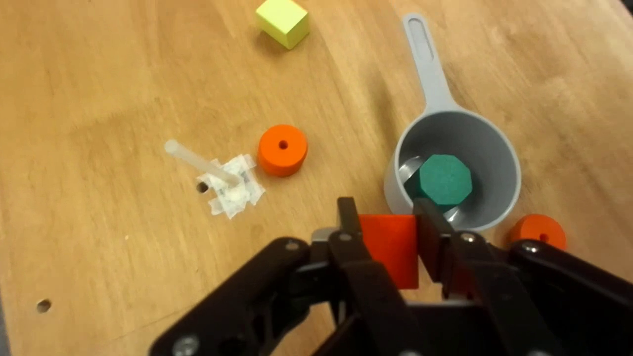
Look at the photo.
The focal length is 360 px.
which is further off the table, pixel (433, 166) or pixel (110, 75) Pixel (433, 166)
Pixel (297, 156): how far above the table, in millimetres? 20 mm
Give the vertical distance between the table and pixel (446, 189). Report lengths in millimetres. 44 mm
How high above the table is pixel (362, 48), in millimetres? 0 mm
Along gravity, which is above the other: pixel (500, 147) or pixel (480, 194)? Pixel (500, 147)
